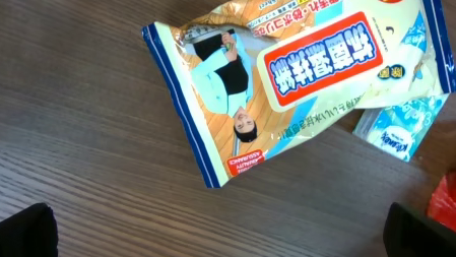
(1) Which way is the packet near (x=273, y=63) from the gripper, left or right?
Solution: right
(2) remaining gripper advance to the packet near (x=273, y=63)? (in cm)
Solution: 16
